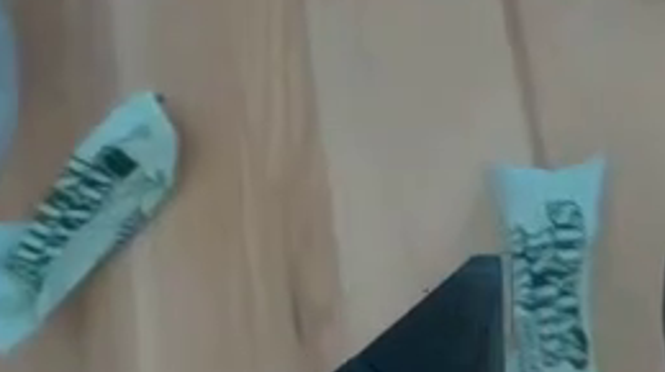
| camera range to point [8, 132] | 0.200 m |
| distance from point [55, 78] to point [150, 3] | 0.027 m |
| point [365, 132] depth (from camera) | 0.182 m |
